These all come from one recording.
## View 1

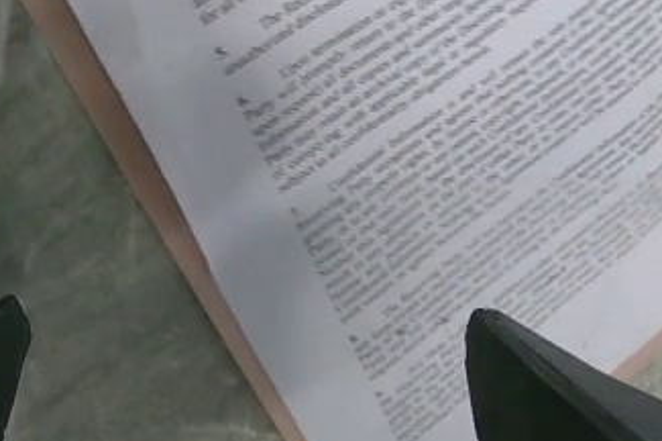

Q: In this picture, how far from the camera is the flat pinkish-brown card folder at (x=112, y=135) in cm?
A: ~17.4 cm
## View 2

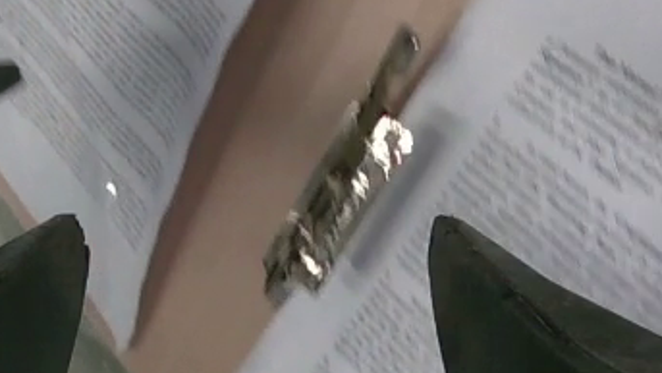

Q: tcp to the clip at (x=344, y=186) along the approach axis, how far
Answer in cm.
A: ~7.9 cm
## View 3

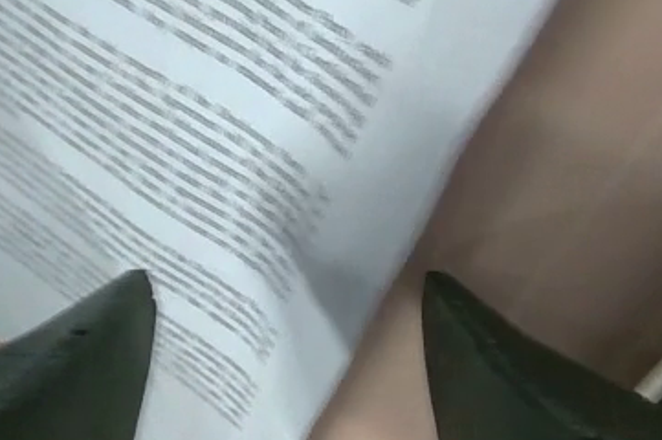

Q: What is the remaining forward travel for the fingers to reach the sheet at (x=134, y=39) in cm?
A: ~5.2 cm
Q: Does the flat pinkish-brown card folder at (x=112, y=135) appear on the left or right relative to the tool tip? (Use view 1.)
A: Left
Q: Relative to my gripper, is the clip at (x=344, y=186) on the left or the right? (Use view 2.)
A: Right
